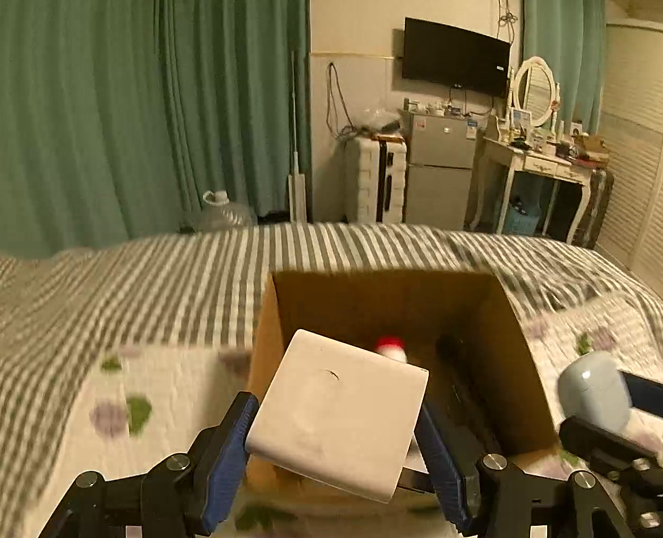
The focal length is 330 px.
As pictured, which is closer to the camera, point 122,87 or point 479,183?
point 122,87

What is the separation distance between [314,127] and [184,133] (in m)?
0.835

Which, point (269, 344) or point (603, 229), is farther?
point (603, 229)

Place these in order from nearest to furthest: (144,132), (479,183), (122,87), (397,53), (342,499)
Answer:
(342,499), (122,87), (144,132), (397,53), (479,183)

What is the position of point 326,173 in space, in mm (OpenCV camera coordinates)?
(-33, -628, 2088)

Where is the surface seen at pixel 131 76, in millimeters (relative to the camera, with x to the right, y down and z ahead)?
(-1008, -1040, 1234)

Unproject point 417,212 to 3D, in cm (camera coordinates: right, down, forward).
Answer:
(49.1, -33.5, 183.5)

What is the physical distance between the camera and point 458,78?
67.09 inches

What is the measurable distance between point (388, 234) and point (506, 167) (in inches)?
63.53

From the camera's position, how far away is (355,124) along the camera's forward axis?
1.874 metres

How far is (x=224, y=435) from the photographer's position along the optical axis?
8.6 cm

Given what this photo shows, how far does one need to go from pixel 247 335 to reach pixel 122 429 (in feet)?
0.560

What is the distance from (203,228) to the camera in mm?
1488

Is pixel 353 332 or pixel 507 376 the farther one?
pixel 353 332

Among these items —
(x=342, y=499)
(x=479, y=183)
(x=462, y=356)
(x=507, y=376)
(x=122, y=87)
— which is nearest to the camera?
(x=342, y=499)

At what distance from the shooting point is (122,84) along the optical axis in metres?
1.169

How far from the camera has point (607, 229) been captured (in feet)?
5.666

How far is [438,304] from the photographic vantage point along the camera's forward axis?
0.313 meters

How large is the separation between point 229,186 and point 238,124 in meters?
0.429

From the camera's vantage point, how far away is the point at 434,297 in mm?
307

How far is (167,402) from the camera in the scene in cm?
27.1

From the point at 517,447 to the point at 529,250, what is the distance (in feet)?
1.413
